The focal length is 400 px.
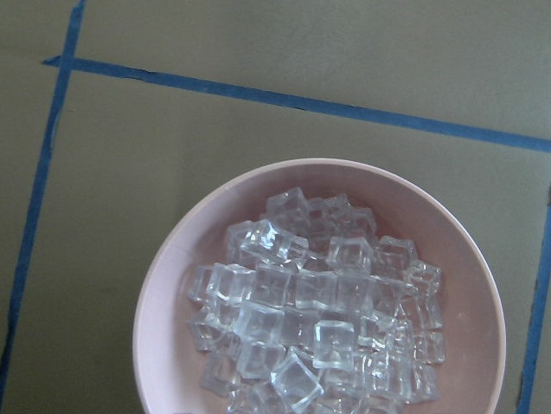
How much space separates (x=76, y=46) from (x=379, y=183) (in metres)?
0.266

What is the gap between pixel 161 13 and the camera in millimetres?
323

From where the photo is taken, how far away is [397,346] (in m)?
0.261

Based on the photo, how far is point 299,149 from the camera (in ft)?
1.046

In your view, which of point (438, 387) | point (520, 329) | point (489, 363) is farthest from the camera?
point (520, 329)

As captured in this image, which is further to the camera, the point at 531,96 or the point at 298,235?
the point at 531,96

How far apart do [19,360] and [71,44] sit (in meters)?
0.256

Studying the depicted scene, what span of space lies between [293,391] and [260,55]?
0.249m

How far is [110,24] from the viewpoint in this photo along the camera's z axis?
323 millimetres

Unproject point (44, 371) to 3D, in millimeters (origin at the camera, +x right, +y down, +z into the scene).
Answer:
(-183, 130, 316)

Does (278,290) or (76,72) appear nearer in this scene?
(278,290)

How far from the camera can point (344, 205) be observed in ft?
0.891

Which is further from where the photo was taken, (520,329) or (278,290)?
(520,329)

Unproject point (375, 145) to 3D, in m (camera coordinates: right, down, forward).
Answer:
(0.080, -0.049, 0.319)

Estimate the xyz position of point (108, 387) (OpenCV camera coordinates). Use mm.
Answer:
(-131, 142, 315)

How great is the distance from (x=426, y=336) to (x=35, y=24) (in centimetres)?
38.1

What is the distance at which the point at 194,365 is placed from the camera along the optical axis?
27.4cm

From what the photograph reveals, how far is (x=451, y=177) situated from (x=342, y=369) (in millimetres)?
171

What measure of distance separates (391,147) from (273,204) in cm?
11.5

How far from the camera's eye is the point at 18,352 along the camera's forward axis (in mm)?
316

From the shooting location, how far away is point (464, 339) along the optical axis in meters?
0.245

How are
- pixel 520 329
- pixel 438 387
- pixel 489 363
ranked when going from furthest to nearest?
pixel 520 329
pixel 438 387
pixel 489 363

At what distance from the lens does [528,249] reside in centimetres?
31.6
